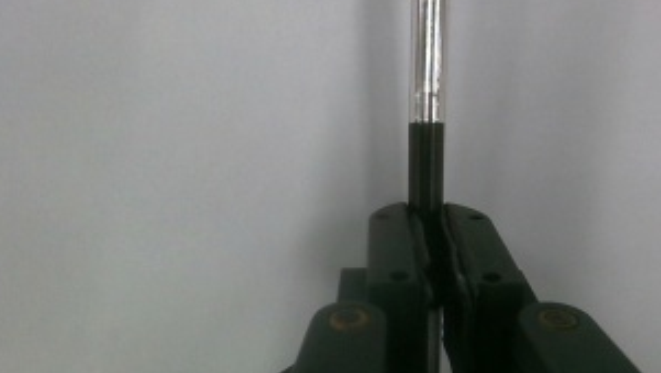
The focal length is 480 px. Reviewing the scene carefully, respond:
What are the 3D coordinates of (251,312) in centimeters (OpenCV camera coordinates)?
(-1.8, 3.0, 11.4)

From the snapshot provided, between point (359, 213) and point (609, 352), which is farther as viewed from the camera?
point (359, 213)

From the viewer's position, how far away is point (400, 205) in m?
0.093

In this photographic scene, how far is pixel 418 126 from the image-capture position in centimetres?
8.8

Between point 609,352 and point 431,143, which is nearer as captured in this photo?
point 609,352

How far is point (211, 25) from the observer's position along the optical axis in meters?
0.114

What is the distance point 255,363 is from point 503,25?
10.2 centimetres

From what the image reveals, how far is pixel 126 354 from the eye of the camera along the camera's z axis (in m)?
0.114

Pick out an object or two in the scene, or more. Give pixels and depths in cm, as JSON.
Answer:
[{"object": "pen", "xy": [427, 84], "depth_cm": 8.9}]

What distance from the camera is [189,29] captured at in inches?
4.49

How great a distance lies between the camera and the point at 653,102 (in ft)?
0.383

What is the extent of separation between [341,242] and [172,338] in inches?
1.79

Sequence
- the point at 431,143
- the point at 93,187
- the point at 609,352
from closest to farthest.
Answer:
the point at 609,352 < the point at 431,143 < the point at 93,187

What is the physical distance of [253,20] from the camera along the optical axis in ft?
0.375

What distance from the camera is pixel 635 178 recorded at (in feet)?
0.383

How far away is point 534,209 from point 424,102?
49mm

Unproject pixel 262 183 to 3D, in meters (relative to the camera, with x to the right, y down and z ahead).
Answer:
(-0.016, -0.001, 0.114)

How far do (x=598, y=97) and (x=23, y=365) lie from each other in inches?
5.98
